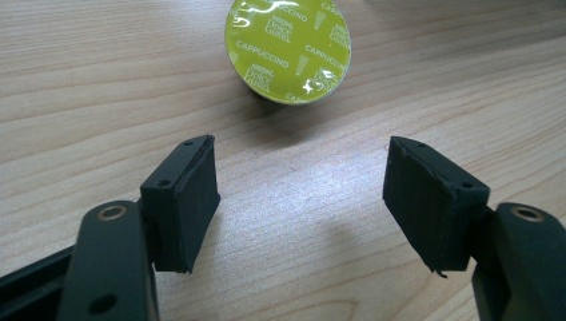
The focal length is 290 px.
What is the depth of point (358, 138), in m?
0.143
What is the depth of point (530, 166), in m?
0.153
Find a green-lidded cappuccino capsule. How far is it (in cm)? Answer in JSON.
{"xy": [287, 36], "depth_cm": 11.6}
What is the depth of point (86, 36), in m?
0.146
